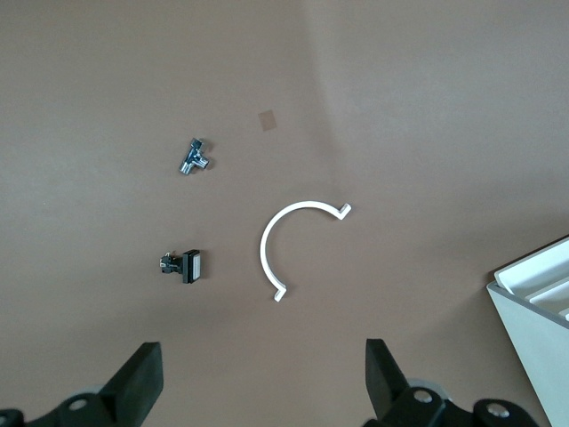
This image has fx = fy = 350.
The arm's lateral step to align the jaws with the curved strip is 0.10 meters to the right.
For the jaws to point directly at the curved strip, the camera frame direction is up.
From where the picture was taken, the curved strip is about 0.57 meters away.
